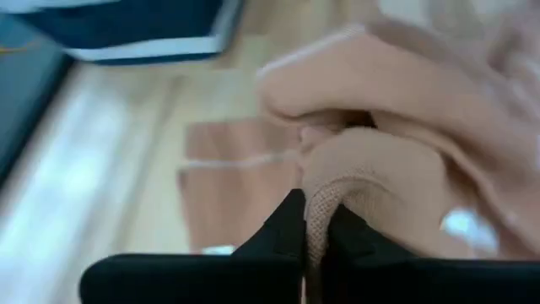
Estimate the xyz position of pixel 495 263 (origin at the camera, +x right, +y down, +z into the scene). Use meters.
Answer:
(0.028, 0.014, 0.034)

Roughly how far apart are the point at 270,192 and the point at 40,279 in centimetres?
24.7

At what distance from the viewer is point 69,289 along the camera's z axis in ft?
0.85

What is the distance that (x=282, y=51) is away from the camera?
0.34 meters

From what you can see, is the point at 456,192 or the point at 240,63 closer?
the point at 456,192

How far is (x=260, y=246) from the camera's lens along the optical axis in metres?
0.06

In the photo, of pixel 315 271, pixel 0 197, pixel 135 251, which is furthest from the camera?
pixel 0 197

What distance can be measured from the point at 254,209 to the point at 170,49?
24.8cm

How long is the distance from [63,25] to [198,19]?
188mm

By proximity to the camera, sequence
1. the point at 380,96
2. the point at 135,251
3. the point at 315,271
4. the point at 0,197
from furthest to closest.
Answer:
the point at 0,197
the point at 135,251
the point at 380,96
the point at 315,271

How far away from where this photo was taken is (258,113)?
11.84 inches

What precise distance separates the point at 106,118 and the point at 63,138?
0.07 metres

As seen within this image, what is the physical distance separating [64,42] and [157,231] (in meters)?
0.32

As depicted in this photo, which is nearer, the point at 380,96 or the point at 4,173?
the point at 380,96

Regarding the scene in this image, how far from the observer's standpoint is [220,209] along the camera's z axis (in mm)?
259

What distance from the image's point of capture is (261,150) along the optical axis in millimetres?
276

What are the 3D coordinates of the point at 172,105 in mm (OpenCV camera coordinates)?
(-124, -61, 340)

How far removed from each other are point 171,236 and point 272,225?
0.716 feet

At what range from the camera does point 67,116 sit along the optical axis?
0.38 metres

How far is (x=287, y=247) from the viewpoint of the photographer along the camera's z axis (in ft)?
0.20

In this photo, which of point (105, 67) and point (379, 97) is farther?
point (105, 67)

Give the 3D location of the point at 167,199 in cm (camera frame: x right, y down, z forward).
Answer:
(-10.7, 4.6, 27.9)

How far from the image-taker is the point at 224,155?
28.5 cm
